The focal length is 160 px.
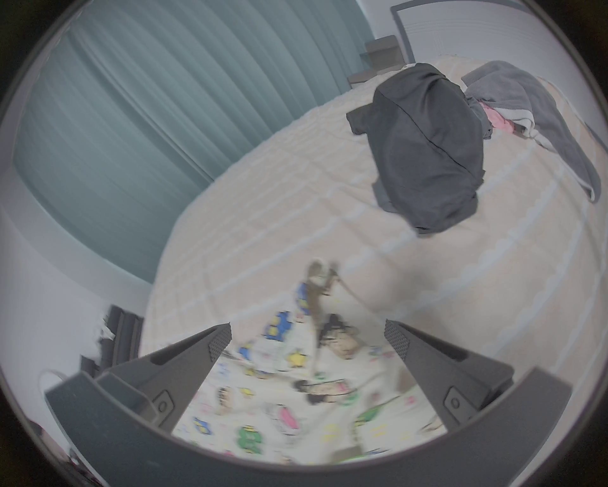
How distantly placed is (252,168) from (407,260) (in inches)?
26.49

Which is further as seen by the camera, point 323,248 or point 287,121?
point 287,121

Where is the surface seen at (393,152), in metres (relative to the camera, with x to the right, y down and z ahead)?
(0.126, -0.129, 0.195)

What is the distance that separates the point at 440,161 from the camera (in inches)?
5.87

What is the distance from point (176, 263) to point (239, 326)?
520 millimetres

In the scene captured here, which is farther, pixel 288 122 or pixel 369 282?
pixel 288 122

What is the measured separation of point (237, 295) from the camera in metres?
0.285

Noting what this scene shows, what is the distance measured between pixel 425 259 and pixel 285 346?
0.186 metres

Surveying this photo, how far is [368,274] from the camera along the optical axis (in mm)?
185

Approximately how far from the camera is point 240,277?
0.306 metres

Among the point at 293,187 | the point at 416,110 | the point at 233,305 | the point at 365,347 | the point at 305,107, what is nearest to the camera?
the point at 365,347

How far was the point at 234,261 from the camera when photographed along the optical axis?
34.3 centimetres

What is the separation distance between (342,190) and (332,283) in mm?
174

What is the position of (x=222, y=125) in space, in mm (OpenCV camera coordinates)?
(-552, -808, 896)

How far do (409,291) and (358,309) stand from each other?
0.058m

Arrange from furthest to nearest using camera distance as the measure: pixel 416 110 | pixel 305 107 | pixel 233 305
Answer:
1. pixel 305 107
2. pixel 233 305
3. pixel 416 110

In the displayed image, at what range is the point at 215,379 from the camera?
19.1 cm

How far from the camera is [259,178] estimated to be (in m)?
0.531

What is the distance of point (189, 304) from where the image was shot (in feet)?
1.174

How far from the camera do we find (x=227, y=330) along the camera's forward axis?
8.4cm

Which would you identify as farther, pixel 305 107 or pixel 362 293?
pixel 305 107

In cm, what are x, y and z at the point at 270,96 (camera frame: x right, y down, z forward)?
(-22.4, -98.7, 85.5)

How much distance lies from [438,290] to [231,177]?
34.71 inches
